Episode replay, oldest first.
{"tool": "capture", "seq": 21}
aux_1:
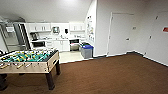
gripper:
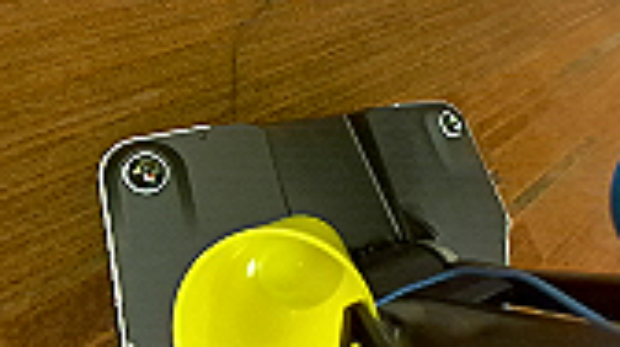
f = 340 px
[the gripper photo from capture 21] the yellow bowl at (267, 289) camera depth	7 inches
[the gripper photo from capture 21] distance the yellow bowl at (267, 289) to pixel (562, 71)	60 inches
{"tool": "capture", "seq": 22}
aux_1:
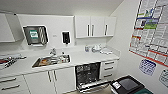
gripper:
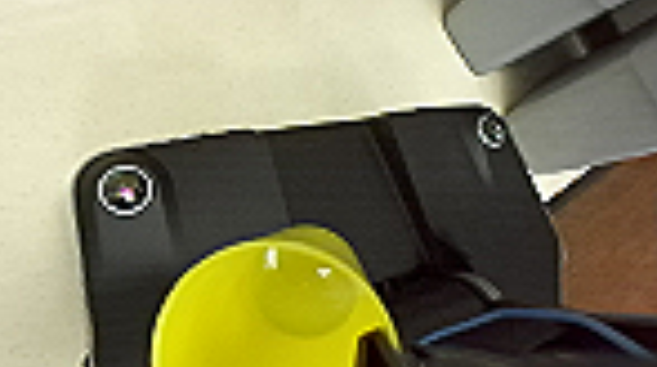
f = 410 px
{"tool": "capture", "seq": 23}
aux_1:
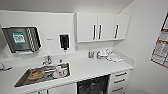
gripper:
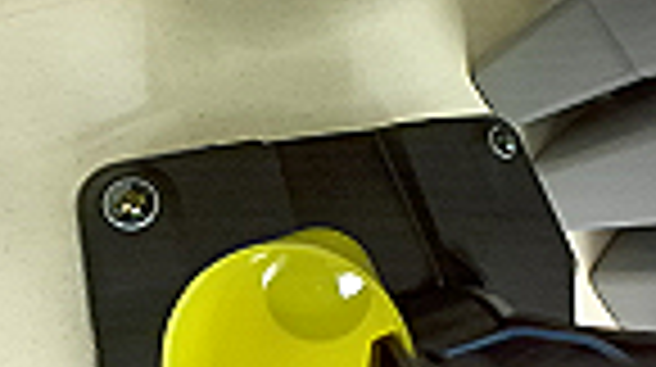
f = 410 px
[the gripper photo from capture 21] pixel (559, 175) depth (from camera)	46 inches
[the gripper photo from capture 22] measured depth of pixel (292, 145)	23 inches
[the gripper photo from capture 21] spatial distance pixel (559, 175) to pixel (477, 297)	45 inches
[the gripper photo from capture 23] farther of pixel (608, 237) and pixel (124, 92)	pixel (608, 237)
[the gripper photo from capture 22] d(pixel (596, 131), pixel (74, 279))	41 inches
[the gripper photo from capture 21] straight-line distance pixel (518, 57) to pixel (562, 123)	11 inches
